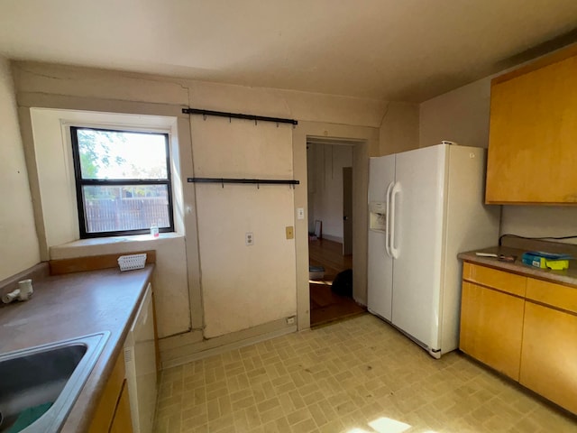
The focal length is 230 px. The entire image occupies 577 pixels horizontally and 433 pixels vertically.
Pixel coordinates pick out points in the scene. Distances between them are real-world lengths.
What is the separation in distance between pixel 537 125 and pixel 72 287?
336 cm

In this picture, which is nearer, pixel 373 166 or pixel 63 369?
pixel 63 369

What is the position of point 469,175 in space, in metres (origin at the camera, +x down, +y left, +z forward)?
(-0.36, -1.57, 2.02)

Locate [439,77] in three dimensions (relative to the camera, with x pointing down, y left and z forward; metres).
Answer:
(-1.33, -1.44, 2.22)

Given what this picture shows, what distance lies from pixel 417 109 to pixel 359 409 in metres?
3.24

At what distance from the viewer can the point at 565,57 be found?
4.91ft

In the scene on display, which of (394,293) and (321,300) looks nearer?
(394,293)

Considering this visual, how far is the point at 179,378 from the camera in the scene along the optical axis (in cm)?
195

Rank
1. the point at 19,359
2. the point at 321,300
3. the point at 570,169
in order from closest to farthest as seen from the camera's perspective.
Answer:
the point at 19,359 → the point at 570,169 → the point at 321,300

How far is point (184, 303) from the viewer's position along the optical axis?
2.13 m

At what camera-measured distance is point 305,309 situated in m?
2.58

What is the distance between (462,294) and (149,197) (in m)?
3.04

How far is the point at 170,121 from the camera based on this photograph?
2084 millimetres

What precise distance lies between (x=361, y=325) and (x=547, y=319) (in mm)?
1517

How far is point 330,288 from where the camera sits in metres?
3.71

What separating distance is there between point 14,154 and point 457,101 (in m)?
3.95

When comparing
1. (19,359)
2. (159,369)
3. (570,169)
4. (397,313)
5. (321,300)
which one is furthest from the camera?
(321,300)

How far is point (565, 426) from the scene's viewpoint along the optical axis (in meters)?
1.45

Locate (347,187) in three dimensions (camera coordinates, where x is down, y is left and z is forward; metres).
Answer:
(-0.76, -1.54, 6.05)

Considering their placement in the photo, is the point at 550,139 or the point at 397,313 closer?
the point at 550,139

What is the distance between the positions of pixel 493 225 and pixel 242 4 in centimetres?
268

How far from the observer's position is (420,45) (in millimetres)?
1672

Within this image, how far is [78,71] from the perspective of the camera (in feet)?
5.79
